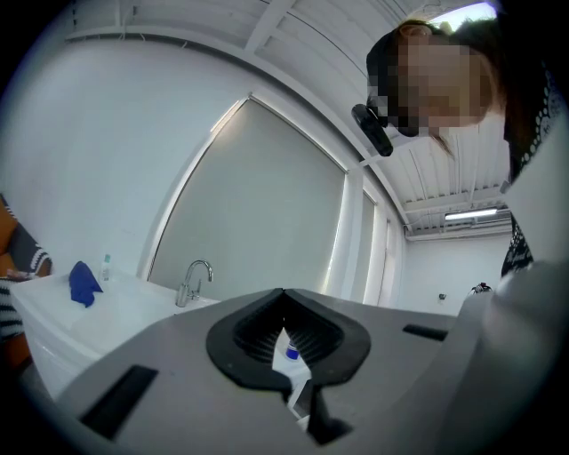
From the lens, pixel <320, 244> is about 137 cm away.
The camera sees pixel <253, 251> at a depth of 97 cm.
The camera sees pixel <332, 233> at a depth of 150 cm.
